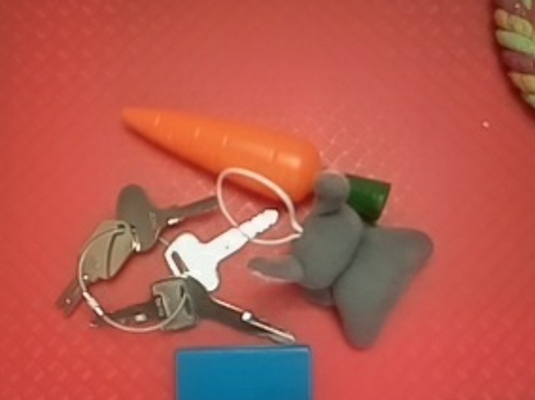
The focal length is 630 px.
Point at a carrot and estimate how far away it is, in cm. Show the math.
Position in the image: (233, 150)
Edges: (127, 126), (317, 178)
Span in the image = √((317 - 127)² + (178 - 126)²) = 197 px
Real span ≈ 9.9 cm
Distance from the camera = focal length × real span / span in the image = 630 × 9.9 / 197 = 31.7 cm
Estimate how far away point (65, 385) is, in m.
0.305
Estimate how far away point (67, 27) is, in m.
0.318
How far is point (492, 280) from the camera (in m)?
0.318
